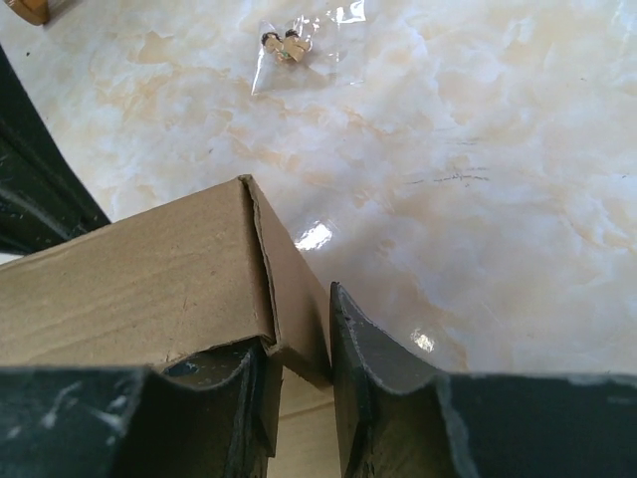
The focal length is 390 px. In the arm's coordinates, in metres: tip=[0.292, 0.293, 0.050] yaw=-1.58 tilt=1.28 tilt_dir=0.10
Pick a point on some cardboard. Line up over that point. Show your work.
Cardboard: pixel (200, 273)
Going straight down, the gripper lands at: (308, 295)
Gap right in the picture ≈ -0.008 m
Gap up in the picture ≈ -0.007 m (measured in the arm's xy plane; from this camera angle, the point appears above the landing spot)
Picture right, in the arm's axes = (cos(yaw), sin(yaw)) = (cos(-1.58), sin(-1.58)) = (-0.009, -1.000)
Picture up, in the arm's axes = (-sin(yaw), cos(yaw)) = (1.000, -0.009)
Move = gap right * picture right + gap up * picture up = -0.008 * (-0.009, -1.000) + (-0.007) * (1.000, -0.009) = (-0.007, 0.008) m
Target = tip + move = (0.292, 0.293) + (-0.007, 0.008) = (0.285, 0.301) m
Distance to move = sqrt((-0.007)^2 + 0.008^2) = 0.011 m
Lined up before moving (within 0.02 m)? 0.011 < 0.02, so yes
